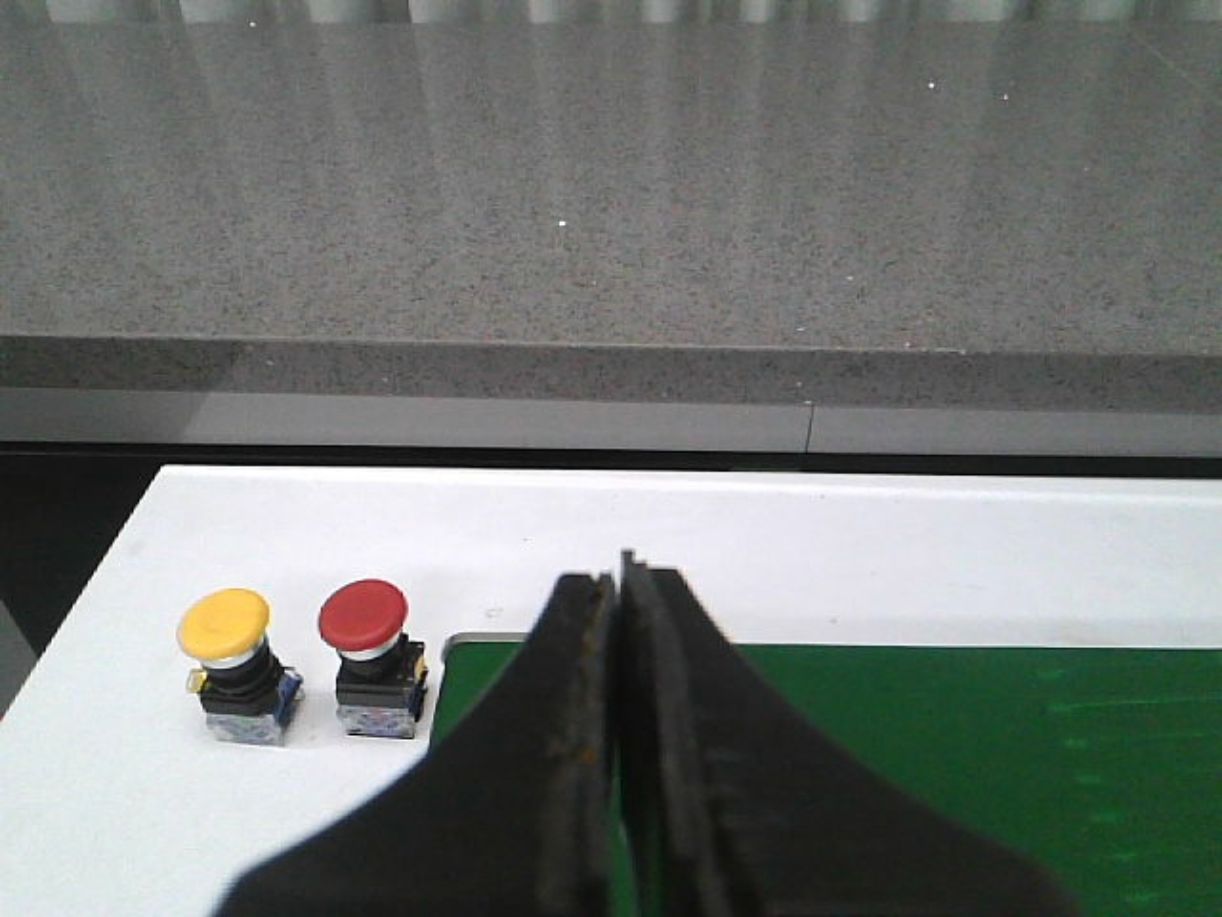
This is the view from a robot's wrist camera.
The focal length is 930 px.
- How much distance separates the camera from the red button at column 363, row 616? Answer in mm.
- Around 416 millimetres.
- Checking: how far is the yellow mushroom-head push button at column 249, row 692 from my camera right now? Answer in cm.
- Around 43.0 centimetres.
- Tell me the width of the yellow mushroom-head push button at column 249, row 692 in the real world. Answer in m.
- Around 0.040 metres.
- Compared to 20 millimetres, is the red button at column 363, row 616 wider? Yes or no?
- Yes.
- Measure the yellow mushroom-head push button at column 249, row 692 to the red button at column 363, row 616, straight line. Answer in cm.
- Around 6.8 centimetres.
